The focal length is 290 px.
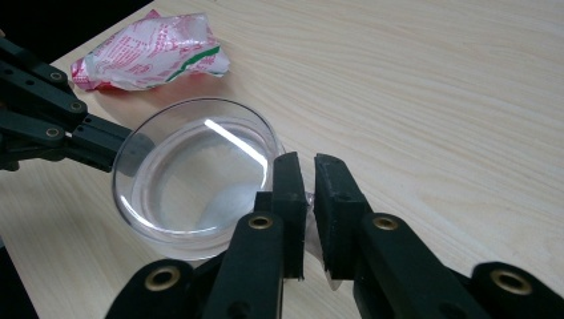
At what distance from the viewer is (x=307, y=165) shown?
0.24m

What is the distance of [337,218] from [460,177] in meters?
0.19

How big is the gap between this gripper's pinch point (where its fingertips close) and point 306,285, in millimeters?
112

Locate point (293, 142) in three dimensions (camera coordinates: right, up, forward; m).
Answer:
(0.011, 0.015, 0.262)

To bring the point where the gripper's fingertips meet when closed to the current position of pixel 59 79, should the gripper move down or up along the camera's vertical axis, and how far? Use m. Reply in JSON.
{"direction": "up", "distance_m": 0.051}

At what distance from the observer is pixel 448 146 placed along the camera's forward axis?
0.23 metres

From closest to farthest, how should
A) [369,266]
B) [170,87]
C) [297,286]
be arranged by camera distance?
[369,266], [297,286], [170,87]

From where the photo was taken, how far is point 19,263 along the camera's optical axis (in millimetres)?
234

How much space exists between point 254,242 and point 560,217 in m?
0.23

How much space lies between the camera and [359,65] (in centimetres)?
30.6

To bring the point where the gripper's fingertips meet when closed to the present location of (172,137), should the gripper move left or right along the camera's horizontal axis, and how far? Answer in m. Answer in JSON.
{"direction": "left", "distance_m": 0.063}

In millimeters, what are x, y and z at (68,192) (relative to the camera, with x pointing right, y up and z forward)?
(-201, -31, 270)

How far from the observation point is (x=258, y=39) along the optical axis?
0.36 metres

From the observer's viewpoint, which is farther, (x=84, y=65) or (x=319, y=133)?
(x=84, y=65)

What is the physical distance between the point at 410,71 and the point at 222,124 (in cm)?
22.5

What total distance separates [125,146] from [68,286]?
0.16 meters

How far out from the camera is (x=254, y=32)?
0.37 meters

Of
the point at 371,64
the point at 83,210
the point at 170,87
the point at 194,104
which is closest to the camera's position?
the point at 194,104

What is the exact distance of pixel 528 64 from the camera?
0.27 meters

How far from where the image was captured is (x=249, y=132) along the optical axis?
148 millimetres

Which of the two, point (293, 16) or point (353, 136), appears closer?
point (353, 136)

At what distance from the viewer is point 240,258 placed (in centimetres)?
5.7

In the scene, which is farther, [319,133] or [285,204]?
[319,133]

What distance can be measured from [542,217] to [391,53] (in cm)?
20.0

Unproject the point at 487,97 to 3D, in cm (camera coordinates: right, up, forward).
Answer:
(18.5, 5.5, 25.7)

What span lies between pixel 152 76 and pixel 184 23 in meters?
0.07

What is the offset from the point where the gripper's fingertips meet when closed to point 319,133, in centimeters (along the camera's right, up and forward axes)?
(2.6, 3.0, 15.1)
